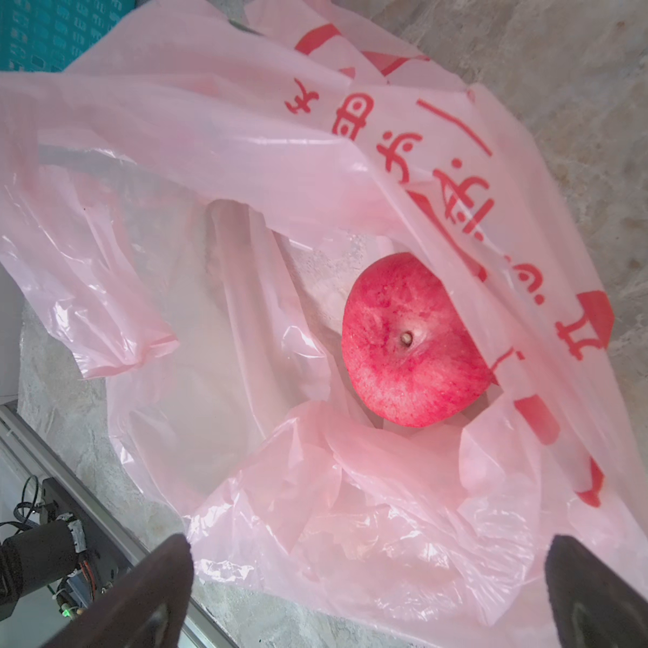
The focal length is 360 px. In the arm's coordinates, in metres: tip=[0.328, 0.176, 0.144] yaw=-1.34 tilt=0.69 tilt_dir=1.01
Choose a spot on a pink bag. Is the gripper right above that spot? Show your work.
Pink bag: at (317, 142)
Going straight down, the gripper lands at: (485, 437)
Offset right in the image ≈ -0.023 m
Offset up in the image ≈ 0.107 m
Image right, in the arm's axes = (cos(yaw), sin(yaw)) = (cos(-1.34), sin(-1.34)) = (0.229, -0.973)
Image up, in the arm's axes = (-sin(yaw), cos(yaw)) = (0.973, 0.229)
Move = offset right × image right + offset up × image up = -0.023 × (0.229, -0.973) + 0.107 × (0.973, 0.229) = (0.099, 0.047) m
Target = tip + move = (0.328, 0.176) + (0.099, 0.047) = (0.427, 0.223) m
Length of the move = √(0.099² + 0.047²) = 0.110 m
Lined up (within 0.02 m)? 0.110 ≥ 0.02, so no
